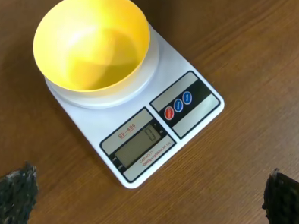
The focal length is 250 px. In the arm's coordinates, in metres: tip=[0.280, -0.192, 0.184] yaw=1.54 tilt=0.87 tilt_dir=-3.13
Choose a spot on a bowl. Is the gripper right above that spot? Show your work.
Bowl: at (92, 46)
Going straight down, the gripper lands at: (159, 197)
Error right in the image ≈ -0.082 m
Error up in the image ≈ 0.168 m
Image right, in the arm's axes = (cos(yaw), sin(yaw)) = (cos(1.54), sin(1.54)) = (0.031, 1.000)
Image up, in the arm's axes = (-sin(yaw), cos(yaw)) = (-1.000, 0.031)
Move = error right × image right + error up × image up = -0.082 × (0.031, 1.000) + 0.168 × (-1.000, 0.031) = (-0.171, -0.077) m
Target = tip + move = (0.280, -0.192) + (-0.171, -0.077) = (0.109, -0.269) m
Length of the move = √((-0.171)² + (-0.077)²) = 0.188 m
Lined up (within 0.02 m)? 0.188 ≥ 0.02, so no
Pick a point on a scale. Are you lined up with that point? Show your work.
Scale: at (138, 138)
Going straight down, the gripper lands at: (159, 197)
Error right in the image ≈ -0.024 m
Error up in the image ≈ 0.061 m
Image right, in the arm's axes = (cos(yaw), sin(yaw)) = (cos(1.54), sin(1.54)) = (0.031, 1.000)
Image up, in the arm's axes = (-sin(yaw), cos(yaw)) = (-1.000, 0.031)
Move = error right × image right + error up × image up = -0.024 × (0.031, 1.000) + 0.061 × (-1.000, 0.031) = (-0.062, -0.022) m
Target = tip + move = (0.280, -0.192) + (-0.062, -0.022) = (0.218, -0.214) m
Length of the move = √((-0.062)² + (-0.022)²) = 0.066 m
Lined up (within 0.02 m)? 0.066 ≥ 0.02, so no
